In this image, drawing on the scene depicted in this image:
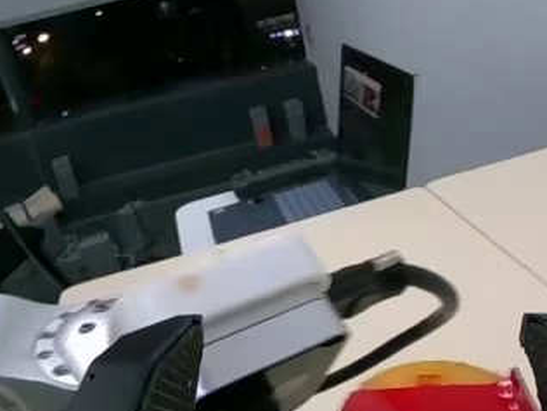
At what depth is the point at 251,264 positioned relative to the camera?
0.474ft

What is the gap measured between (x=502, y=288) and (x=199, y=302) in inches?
16.65

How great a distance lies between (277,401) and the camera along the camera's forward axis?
0.15m

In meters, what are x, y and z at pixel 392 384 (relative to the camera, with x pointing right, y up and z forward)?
(0.017, -0.026, 0.099)

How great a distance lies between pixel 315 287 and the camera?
0.465 feet

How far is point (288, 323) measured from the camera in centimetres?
13.8

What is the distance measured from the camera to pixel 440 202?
689 millimetres

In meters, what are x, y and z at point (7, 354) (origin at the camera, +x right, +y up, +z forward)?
(-0.086, -0.048, 0.221)

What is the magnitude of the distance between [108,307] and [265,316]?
11.5 cm

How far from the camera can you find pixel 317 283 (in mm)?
142

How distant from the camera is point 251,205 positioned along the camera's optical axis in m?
0.99

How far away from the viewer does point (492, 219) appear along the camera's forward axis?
625mm

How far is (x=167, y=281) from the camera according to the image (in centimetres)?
14.3

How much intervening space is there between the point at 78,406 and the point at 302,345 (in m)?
0.07

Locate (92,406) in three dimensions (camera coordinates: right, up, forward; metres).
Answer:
(-0.019, -0.021, 0.071)
